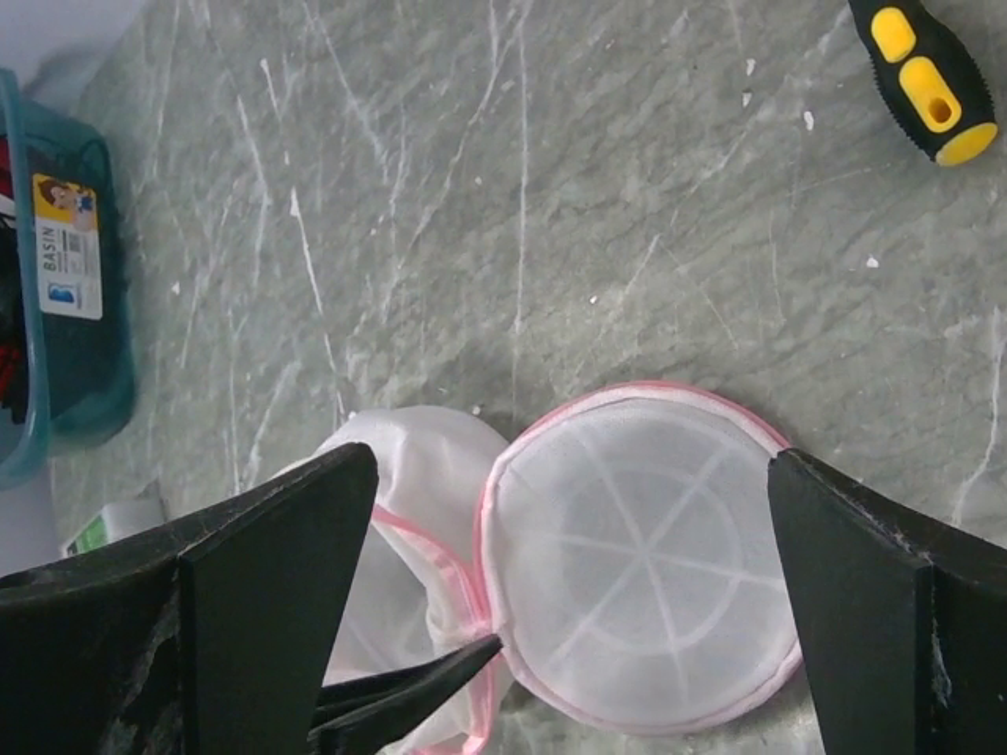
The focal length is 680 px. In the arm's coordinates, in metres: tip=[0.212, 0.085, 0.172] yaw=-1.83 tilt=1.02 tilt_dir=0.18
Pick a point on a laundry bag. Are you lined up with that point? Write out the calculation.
Laundry bag: at (625, 535)
Spot straight below the gripper: (811, 422)
Offset right in the image ≈ -0.083 m
Offset up in the image ≈ -0.055 m
Image right, in the arm's axes = (cos(yaw), sin(yaw)) = (cos(-1.83), sin(-1.83)) = (-0.256, -0.967)
Image up, in the arm's axes = (-sin(yaw), cos(yaw)) = (0.967, -0.256)
Move = offset right × image right + offset up × image up = -0.083 × (-0.256, -0.967) + (-0.055) × (0.967, -0.256) = (-0.032, 0.094) m
New position = tip + move = (0.212, 0.085) + (-0.032, 0.094) = (0.180, 0.179) m
Distance to move = √((-0.032)² + 0.094²) = 0.099 m
Lined up (within 0.02 m)? 0.099 ≥ 0.02, so no
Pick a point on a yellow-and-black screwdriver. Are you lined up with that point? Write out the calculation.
Yellow-and-black screwdriver: at (930, 82)
Spot straight below the gripper: (811, 422)
Offset right in the image ≈ 0.052 m
Offset up in the image ≈ 0.121 m
Image right, in the arm's axes = (cos(yaw), sin(yaw)) = (cos(-1.83), sin(-1.83)) = (-0.256, -0.967)
Image up, in the arm's axes = (-sin(yaw), cos(yaw)) = (0.967, -0.256)
Move = offset right × image right + offset up × image up = 0.052 × (-0.256, -0.967) + 0.121 × (0.967, -0.256) = (0.104, -0.081) m
New position = tip + move = (0.212, 0.085) + (0.104, -0.081) = (0.316, 0.004) m
Distance to move = √(0.104² + (-0.081)²) = 0.132 m
Lined up (within 0.02 m)? 0.132 ≥ 0.02, so no
